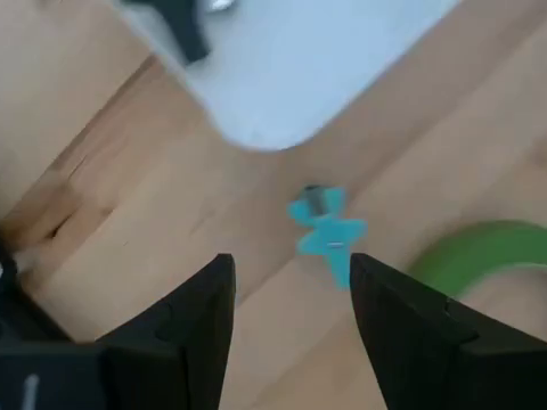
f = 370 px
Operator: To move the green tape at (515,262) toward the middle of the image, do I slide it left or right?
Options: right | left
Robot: left
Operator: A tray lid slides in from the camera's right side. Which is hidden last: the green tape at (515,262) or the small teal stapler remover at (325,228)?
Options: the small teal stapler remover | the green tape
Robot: the small teal stapler remover
